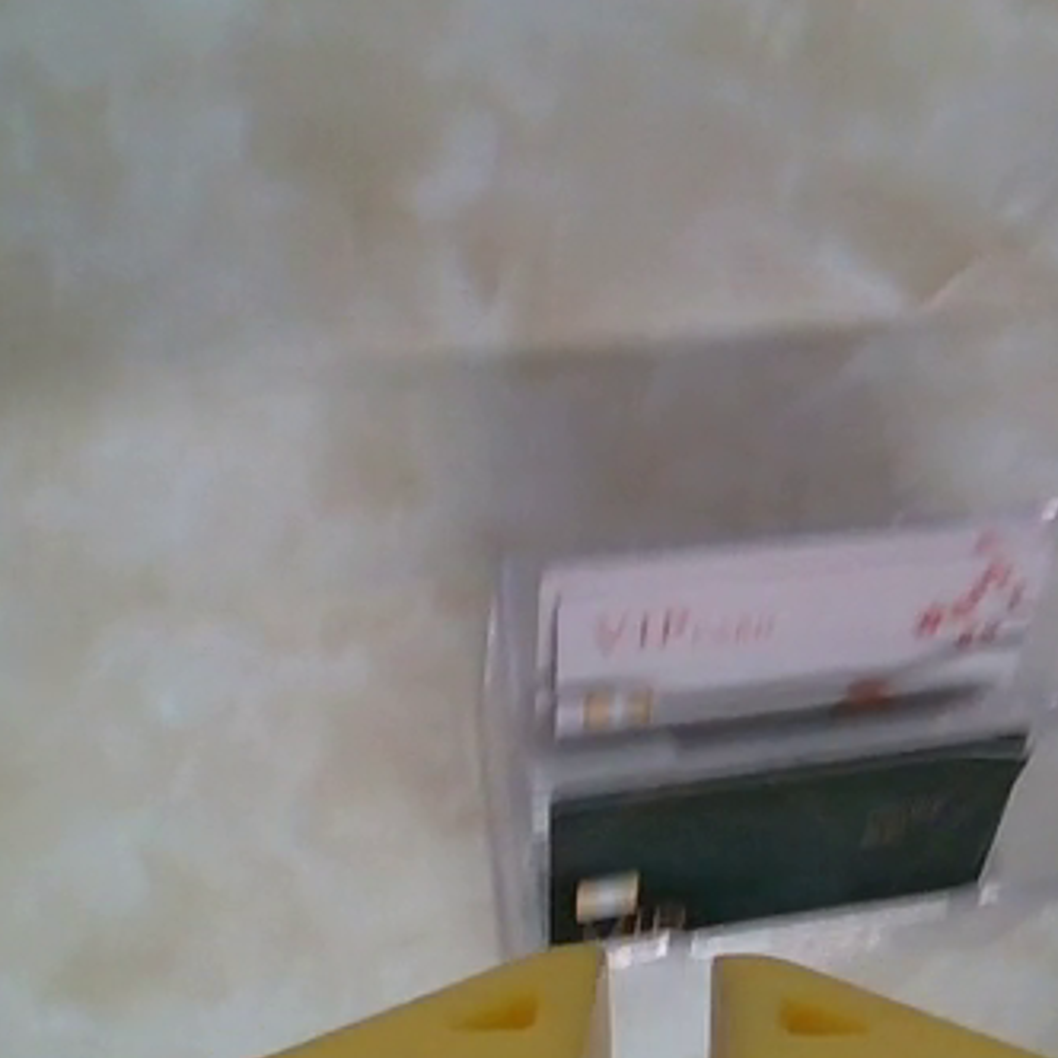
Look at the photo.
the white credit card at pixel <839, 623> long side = 8.6 centimetres
